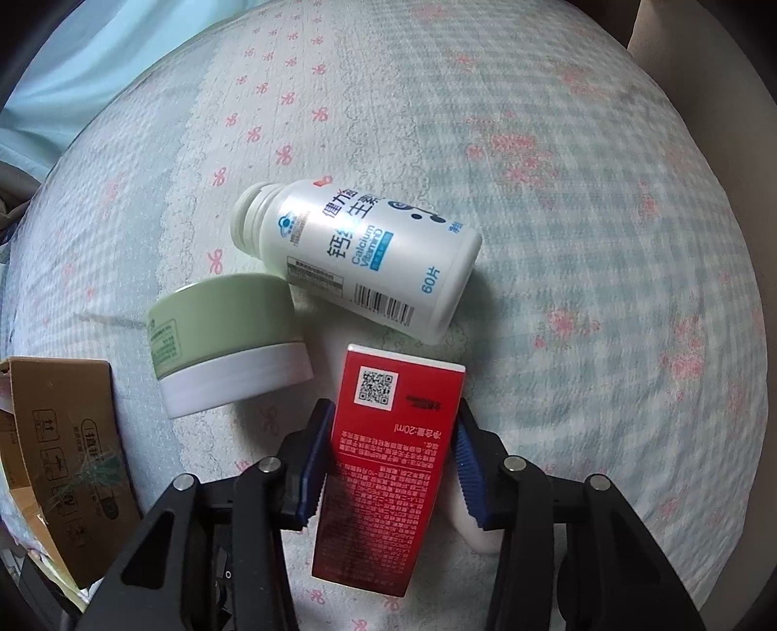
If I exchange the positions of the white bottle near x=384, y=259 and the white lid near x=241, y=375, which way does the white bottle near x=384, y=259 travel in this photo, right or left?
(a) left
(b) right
a
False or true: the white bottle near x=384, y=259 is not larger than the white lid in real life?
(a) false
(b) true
a
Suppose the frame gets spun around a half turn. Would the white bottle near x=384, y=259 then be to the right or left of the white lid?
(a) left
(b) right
a
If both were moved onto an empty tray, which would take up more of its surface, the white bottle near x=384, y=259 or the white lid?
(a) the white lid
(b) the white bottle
b
